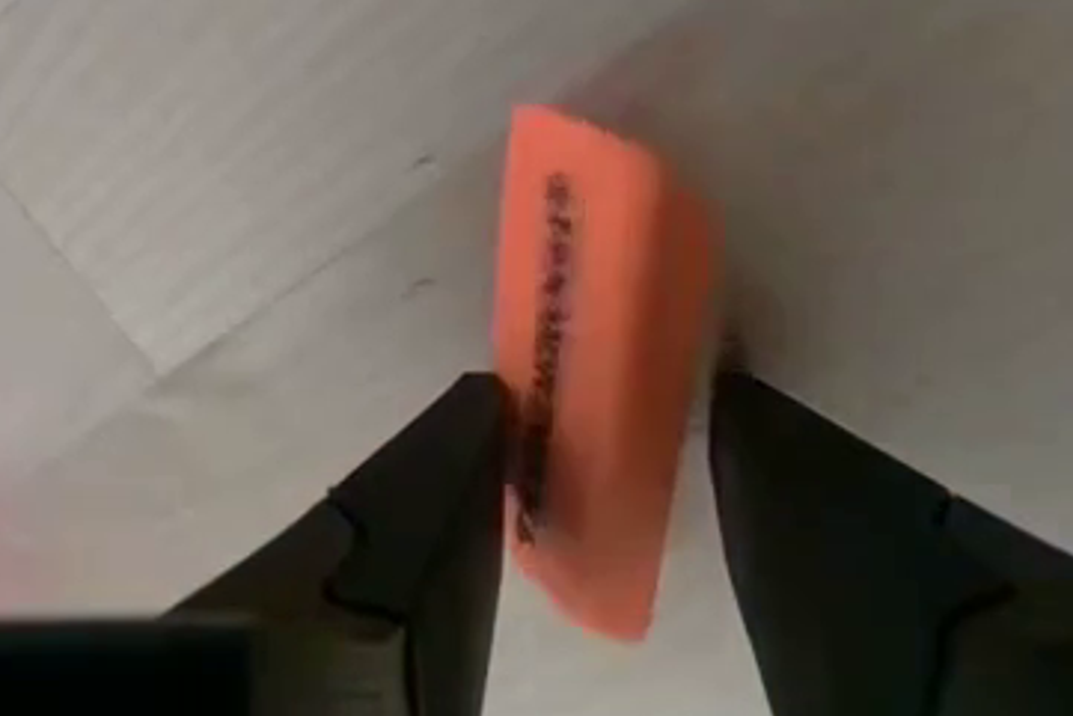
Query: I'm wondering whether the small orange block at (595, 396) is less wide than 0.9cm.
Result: nope
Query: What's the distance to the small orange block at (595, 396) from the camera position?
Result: 9.7cm
